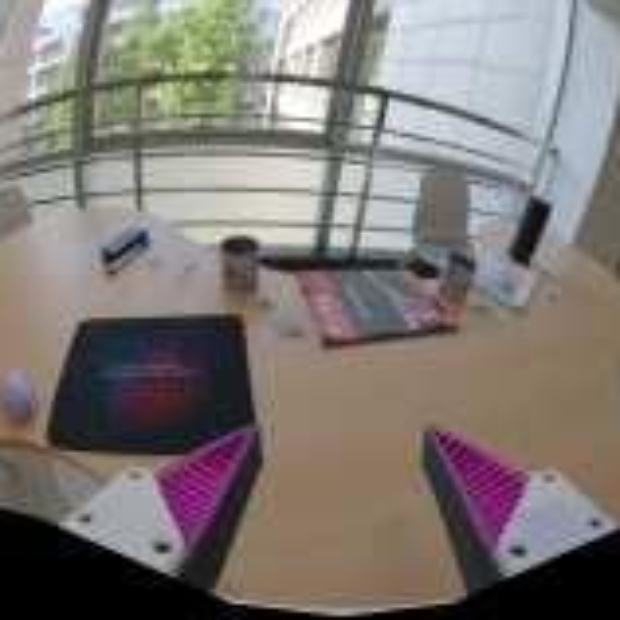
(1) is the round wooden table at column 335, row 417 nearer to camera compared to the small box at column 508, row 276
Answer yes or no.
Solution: yes
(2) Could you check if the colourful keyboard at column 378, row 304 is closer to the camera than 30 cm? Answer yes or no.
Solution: no
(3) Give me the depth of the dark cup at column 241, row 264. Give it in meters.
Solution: Looks like 0.576 m.
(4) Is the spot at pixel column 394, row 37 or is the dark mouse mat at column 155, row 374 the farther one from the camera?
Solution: The spot at pixel column 394, row 37 is the farther one.
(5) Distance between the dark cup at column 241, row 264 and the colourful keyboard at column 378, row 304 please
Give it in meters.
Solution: 0.260 m
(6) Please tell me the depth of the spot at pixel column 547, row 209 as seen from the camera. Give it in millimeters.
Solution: The spot at pixel column 547, row 209 sits about 795 mm away.
